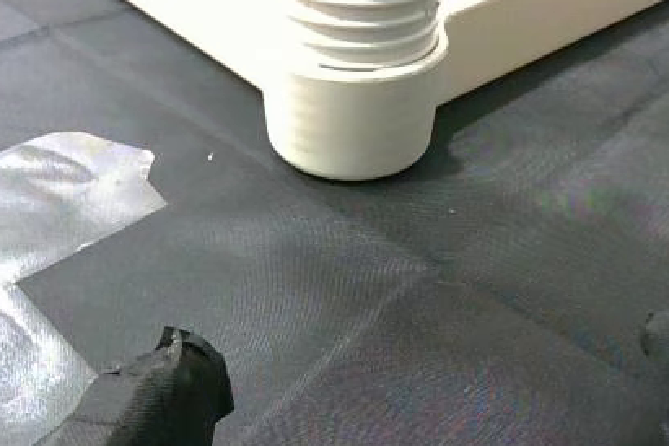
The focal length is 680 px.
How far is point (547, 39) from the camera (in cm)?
26.3
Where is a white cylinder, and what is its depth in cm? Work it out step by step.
Pixel: (350, 91)
Edge pixels: (279, 35), (443, 35)
Apparent span = 443 − 279 = 164 px
Physical span ≈ 4.6 cm
Distance = focal length × physical span / apparent span = 680 × 4.6 / 164 = 19.1 cm
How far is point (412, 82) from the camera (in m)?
0.185
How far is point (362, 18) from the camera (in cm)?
16.7
